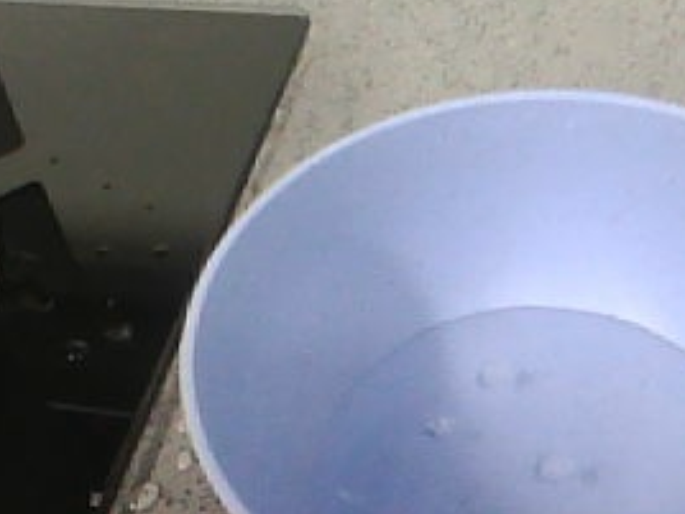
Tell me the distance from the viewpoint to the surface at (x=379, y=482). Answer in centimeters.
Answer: 31 cm.
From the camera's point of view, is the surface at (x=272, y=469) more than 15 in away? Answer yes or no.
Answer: No.
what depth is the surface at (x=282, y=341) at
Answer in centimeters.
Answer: 30 cm.
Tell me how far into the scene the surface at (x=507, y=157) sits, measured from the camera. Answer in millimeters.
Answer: 319 mm.
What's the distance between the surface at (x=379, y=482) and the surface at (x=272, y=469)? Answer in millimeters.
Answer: 33 mm.
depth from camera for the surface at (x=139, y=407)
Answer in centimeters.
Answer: 35 cm.
